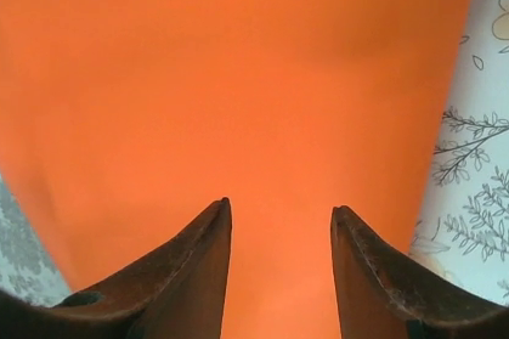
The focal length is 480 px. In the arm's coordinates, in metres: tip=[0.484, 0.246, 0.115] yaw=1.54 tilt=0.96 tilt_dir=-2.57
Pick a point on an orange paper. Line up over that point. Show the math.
Orange paper: pixel (252, 51)
Where the gripper would land: (400, 177)
Error right in the image ~ -0.060 m
Error up in the image ~ 0.055 m
Image right, in the arm's axes = (cos(yaw), sin(yaw)) = (cos(1.54), sin(1.54)) = (0.031, 1.000)
Image up, in the arm's axes = (-sin(yaw), cos(yaw)) = (-1.000, 0.031)
Move = error right * image right + error up * image up = -0.060 * (0.031, 1.000) + 0.055 * (-1.000, 0.031) = (-0.057, -0.058) m
New position = tip + move = (0.484, 0.246) + (-0.057, -0.058) = (0.427, 0.188) m
Distance to move = sqrt((-0.057)**2 + (-0.058)**2) = 0.081 m
Already lined up (within 0.02 m)? 0.081 >= 0.02, so no
